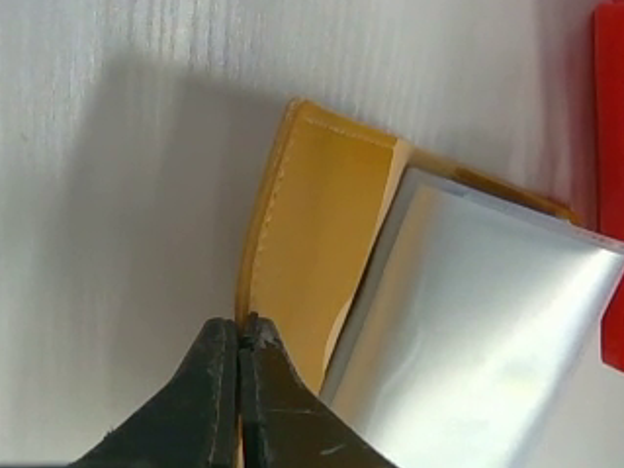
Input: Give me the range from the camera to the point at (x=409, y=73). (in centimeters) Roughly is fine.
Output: 21
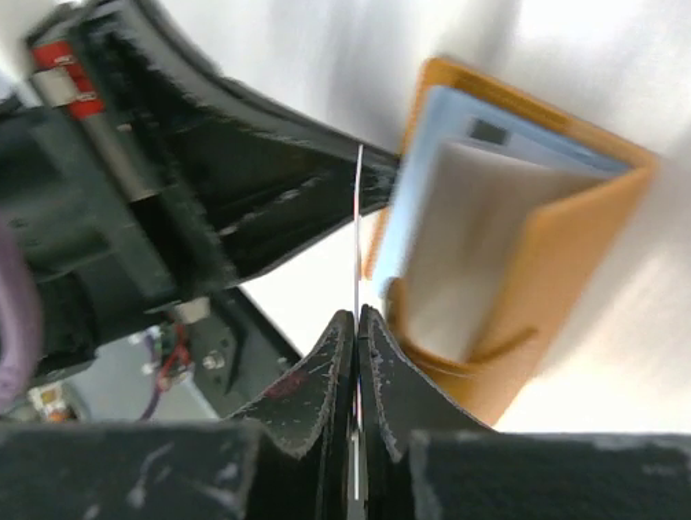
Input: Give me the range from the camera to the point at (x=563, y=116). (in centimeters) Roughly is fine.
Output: 17
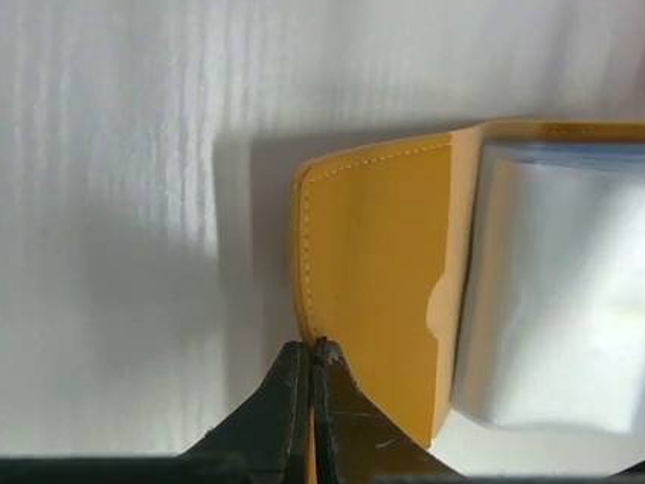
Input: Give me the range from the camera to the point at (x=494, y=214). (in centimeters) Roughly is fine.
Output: 18
